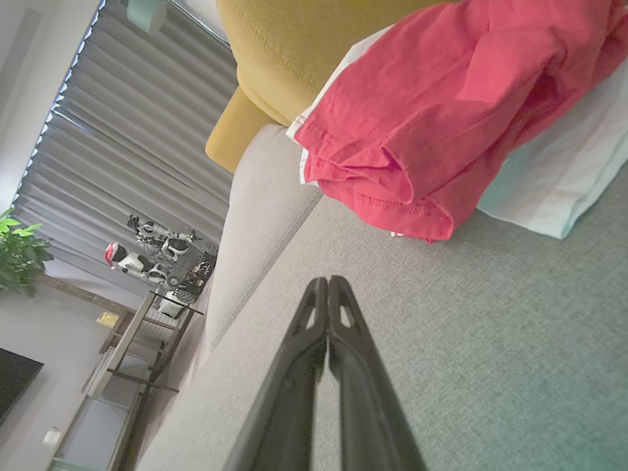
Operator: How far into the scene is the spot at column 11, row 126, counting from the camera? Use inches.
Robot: 121.0 in
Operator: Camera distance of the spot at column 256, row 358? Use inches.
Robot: 13.0 in
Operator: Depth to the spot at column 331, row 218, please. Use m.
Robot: 0.366 m
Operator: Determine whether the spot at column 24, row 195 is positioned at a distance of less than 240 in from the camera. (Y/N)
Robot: Y
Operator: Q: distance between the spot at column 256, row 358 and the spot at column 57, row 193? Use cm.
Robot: 421.7 cm
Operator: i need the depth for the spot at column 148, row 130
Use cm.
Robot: 354.1 cm
